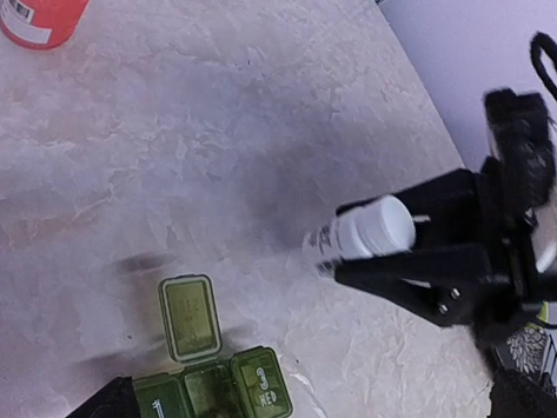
What is the direct line distance between the spot at column 223, row 131 and the white bottle at column 365, row 231 (centimetres)? Reply in plain English. Estimated: 13.5 centimetres.
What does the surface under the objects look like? It is a pale, marble-patterned tabletop.
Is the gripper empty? No, it is holding a small white object.
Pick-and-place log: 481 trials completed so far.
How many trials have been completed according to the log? The log says 481 trials have been completed.
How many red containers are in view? Just one.
